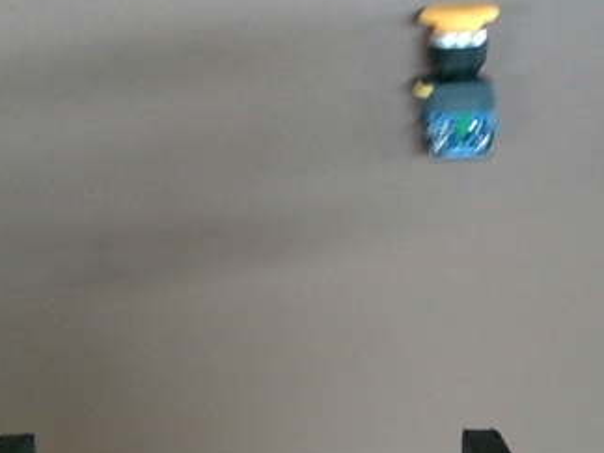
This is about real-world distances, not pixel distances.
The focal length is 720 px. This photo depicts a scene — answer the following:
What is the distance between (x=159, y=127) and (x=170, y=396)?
0.553ft

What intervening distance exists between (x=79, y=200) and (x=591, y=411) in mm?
338

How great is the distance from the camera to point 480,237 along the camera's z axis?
41.8 cm

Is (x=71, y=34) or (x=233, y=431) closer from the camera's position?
(x=71, y=34)

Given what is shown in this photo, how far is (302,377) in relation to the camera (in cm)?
44.7

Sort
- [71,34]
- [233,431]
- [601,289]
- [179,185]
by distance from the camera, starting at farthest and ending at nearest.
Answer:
[233,431] > [601,289] > [179,185] > [71,34]

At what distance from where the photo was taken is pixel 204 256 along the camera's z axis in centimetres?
41.9

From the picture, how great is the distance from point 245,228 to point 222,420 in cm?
12.8

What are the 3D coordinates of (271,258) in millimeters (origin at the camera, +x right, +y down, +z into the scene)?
(-18, 18, 420)

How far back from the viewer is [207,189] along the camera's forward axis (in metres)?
0.406

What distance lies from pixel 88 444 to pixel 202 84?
0.788 feet

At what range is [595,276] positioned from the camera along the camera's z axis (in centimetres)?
42.8

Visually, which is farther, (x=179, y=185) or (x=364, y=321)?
(x=364, y=321)

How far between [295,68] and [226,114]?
0.045 meters

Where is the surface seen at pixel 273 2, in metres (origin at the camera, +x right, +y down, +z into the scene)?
(-0.015, -0.118, 0.372)

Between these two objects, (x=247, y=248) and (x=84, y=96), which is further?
(x=247, y=248)

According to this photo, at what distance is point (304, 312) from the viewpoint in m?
0.433

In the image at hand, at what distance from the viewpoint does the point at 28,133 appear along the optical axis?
1.289 ft

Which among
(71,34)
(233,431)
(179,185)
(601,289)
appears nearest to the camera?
(71,34)

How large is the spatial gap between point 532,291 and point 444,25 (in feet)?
0.562

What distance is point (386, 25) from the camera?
14.84 inches

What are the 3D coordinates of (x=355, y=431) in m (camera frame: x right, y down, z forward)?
(0.033, 0.128, 0.461)

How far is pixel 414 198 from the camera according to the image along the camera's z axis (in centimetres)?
41.0
